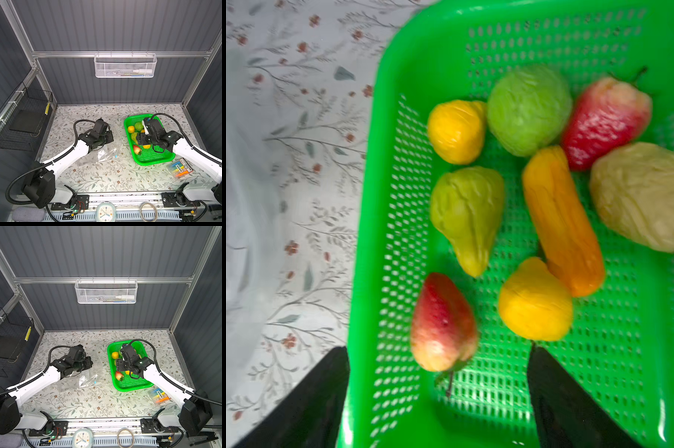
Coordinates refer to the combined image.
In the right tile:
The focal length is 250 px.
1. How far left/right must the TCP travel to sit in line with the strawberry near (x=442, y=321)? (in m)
For the strawberry near (x=442, y=321): 0.004 meters to the right.
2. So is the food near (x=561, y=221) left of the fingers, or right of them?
The food near (x=561, y=221)? right.
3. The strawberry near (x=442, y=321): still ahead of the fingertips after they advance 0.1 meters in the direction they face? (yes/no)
No.
